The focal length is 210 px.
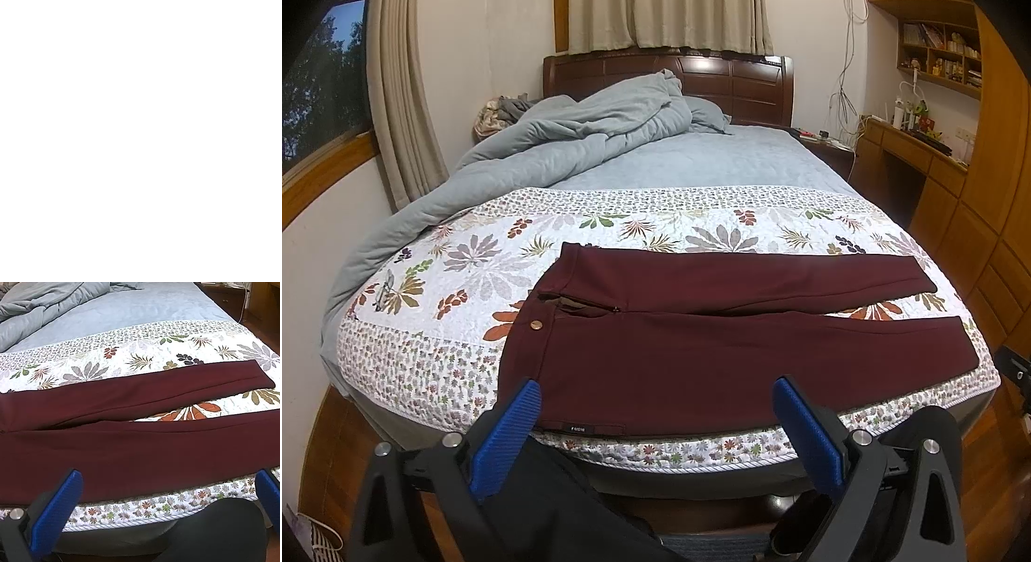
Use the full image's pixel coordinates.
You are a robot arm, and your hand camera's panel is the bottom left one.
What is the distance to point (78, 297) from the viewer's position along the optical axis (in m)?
1.194

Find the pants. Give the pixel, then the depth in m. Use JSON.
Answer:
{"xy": [134, 441], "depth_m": 0.421}

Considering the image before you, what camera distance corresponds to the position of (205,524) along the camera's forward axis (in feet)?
0.908

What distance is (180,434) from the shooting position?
42.1cm

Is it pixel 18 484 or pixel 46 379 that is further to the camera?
pixel 46 379

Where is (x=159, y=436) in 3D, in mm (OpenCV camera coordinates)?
(39, 30, 423)

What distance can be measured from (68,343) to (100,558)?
906 mm

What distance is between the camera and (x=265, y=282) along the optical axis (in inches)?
58.93

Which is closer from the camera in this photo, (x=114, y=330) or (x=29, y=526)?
(x=29, y=526)

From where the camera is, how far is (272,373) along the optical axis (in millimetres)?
530

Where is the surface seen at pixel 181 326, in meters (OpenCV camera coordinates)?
(0.165, -0.397, 0.796)

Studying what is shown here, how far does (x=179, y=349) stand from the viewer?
0.665 m

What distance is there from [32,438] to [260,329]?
2297mm

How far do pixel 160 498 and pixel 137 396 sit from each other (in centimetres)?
25.7

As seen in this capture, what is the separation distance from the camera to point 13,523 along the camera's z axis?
6.8cm

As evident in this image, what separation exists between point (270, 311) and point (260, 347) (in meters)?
1.570

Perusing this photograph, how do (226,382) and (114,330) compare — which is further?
(114,330)

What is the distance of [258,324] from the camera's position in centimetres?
183.1
